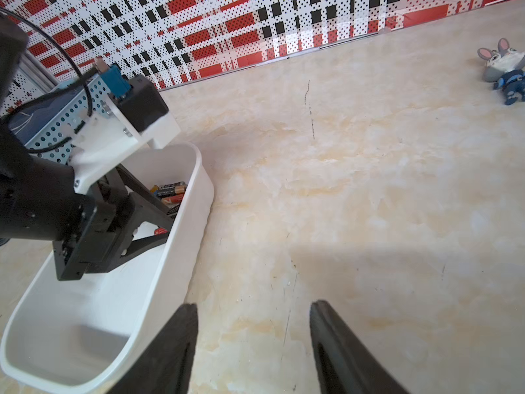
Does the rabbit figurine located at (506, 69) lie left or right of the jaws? The rabbit figurine located at (506, 69)? right.
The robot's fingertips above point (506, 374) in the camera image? Yes.
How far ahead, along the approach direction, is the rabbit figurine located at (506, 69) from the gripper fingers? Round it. Roughly 9 in.
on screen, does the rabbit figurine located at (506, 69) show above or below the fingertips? The rabbit figurine located at (506, 69) appears above the fingertips in the image.
